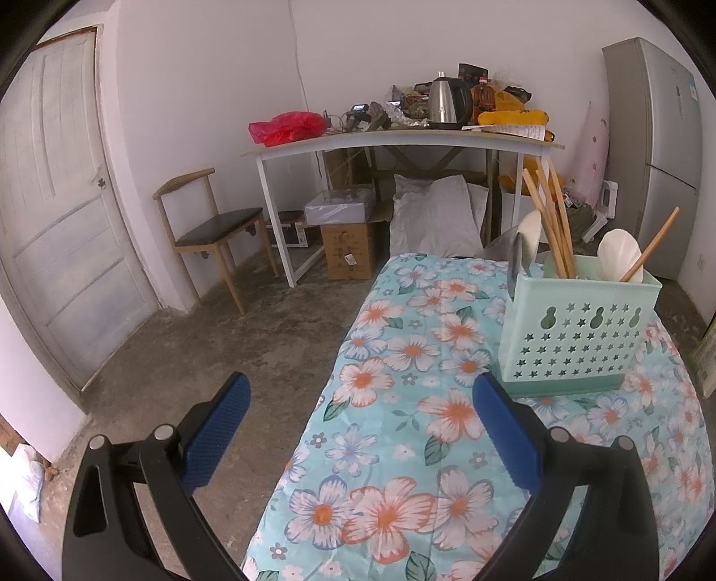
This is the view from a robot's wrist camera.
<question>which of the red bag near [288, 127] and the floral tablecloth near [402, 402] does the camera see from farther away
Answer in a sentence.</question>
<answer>Depth comparison of the red bag near [288, 127] and the floral tablecloth near [402, 402]: the farther is the red bag.</answer>
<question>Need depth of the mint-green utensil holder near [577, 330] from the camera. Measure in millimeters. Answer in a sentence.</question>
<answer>The mint-green utensil holder near [577, 330] is at a depth of 195 millimeters.</answer>
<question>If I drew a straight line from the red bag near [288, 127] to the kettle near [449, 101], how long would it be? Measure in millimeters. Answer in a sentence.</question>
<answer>A string stretched from the red bag near [288, 127] to the kettle near [449, 101] would measure 609 millimeters.</answer>
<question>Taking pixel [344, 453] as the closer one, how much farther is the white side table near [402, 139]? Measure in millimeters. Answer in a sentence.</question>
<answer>Along the optical axis, the white side table near [402, 139] is offset behind pixel [344, 453] by 537 millimeters.</answer>
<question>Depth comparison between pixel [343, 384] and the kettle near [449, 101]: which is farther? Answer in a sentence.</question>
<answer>Seen from the camera, of pixel [343, 384] and the kettle near [449, 101] the further one is the kettle near [449, 101].</answer>
